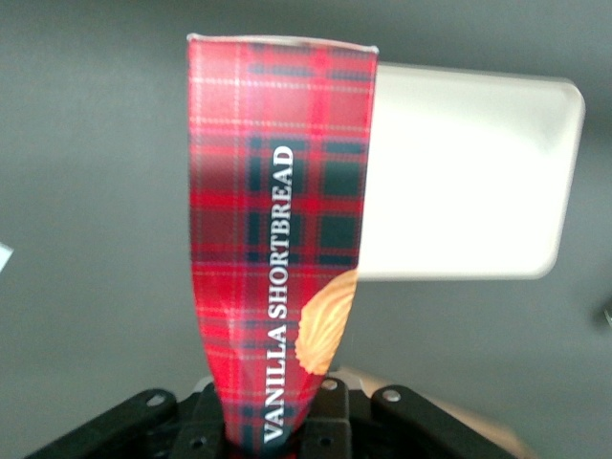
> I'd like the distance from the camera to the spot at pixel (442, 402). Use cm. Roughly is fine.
In this image, the depth of the spot at pixel (442, 402) is roughly 58 centimeters.
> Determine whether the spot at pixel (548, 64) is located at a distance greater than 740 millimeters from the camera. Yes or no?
no
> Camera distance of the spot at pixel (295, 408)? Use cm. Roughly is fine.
From the viewpoint of this photo, the spot at pixel (295, 408) is 9 centimeters away.
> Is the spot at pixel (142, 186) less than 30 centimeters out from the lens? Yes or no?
no
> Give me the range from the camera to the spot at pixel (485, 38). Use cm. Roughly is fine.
The distance from the camera to the spot at pixel (485, 38) is 47 centimeters.
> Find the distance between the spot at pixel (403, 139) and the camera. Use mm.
In camera coordinates, the spot at pixel (403, 139) has a depth of 477 millimeters.
